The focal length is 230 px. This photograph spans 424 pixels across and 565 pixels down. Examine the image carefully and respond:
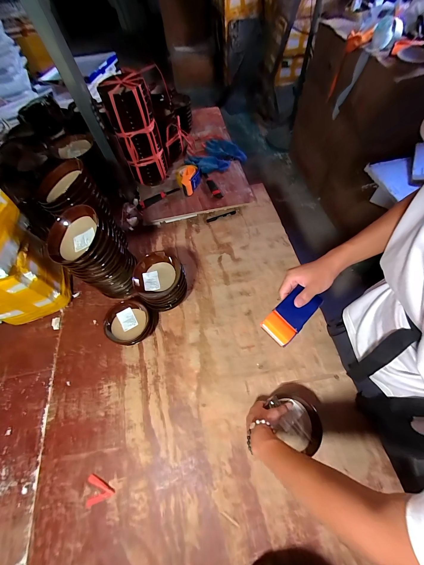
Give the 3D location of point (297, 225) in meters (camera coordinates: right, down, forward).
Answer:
(0.768, -0.518, 2.079)

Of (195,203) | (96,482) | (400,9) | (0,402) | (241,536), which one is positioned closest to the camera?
(241,536)

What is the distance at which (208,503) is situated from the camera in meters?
0.57

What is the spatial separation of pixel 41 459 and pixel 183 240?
0.82 meters

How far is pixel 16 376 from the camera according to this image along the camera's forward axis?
0.74 metres

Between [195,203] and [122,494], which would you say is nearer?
[122,494]

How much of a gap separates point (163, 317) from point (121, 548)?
57.1 centimetres

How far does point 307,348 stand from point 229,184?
2.592 feet

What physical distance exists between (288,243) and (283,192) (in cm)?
132.7

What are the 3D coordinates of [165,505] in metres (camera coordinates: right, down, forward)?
(-0.116, 0.554, 0.573)

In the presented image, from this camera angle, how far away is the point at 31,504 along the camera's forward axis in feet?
1.92

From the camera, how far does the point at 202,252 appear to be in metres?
0.94

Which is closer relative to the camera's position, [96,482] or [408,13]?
[96,482]

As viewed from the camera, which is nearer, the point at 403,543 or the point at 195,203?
the point at 403,543

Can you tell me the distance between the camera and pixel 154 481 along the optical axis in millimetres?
593

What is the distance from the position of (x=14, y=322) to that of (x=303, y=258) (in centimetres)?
198.8

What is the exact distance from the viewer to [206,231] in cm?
100.7

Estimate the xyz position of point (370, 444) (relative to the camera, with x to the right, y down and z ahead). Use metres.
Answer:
(0.430, 0.438, 0.624)

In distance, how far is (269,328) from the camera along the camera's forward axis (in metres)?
0.42

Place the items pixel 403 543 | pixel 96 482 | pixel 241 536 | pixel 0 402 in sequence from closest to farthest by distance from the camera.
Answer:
pixel 403 543, pixel 241 536, pixel 96 482, pixel 0 402

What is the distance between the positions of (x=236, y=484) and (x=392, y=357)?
0.48 meters

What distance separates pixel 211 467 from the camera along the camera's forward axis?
1.993 ft

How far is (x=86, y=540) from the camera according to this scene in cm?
54.8
